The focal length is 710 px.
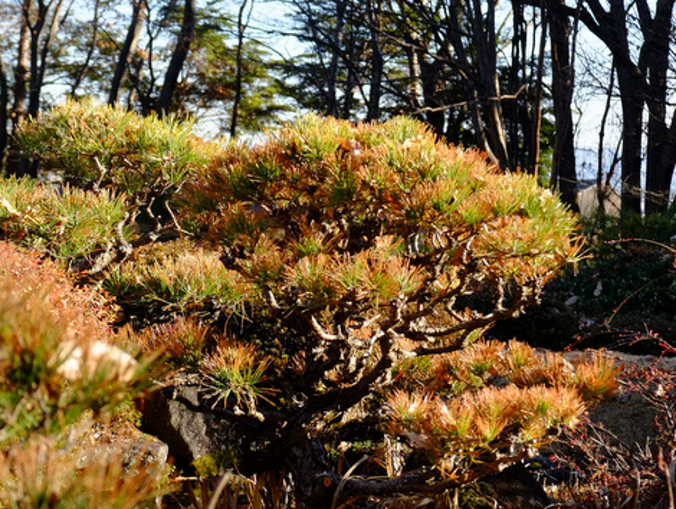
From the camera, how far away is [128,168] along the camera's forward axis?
4.00 m

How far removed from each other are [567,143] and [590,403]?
29.3 ft

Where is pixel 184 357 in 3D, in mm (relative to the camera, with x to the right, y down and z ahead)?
(-586, 393, 2690)

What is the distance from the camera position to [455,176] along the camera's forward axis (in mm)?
2669

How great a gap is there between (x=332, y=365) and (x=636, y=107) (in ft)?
31.6

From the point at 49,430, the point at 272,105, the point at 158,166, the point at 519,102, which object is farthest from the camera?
the point at 272,105

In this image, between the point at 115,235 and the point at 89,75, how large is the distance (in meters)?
15.2

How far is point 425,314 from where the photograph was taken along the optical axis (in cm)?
307

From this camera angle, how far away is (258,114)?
18.1 metres

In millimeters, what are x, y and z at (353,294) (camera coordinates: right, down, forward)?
(55, 145, 2592)

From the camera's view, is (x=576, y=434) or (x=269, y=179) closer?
(x=269, y=179)

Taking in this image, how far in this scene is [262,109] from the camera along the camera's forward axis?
59.4 ft

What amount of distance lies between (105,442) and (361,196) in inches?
59.4

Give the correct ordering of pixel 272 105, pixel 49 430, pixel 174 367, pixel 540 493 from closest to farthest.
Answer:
1. pixel 49 430
2. pixel 174 367
3. pixel 540 493
4. pixel 272 105

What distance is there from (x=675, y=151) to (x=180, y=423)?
10.0 metres

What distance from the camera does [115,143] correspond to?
12.4ft

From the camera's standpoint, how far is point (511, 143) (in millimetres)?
12410

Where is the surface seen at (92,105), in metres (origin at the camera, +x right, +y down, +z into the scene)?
(-1.33, -0.81, 3.82)

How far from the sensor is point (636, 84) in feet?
33.8

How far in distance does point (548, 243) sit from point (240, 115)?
626 inches

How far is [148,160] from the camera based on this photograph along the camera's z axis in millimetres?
3806

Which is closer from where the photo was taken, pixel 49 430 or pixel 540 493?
pixel 49 430

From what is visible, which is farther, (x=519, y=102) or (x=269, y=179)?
(x=519, y=102)
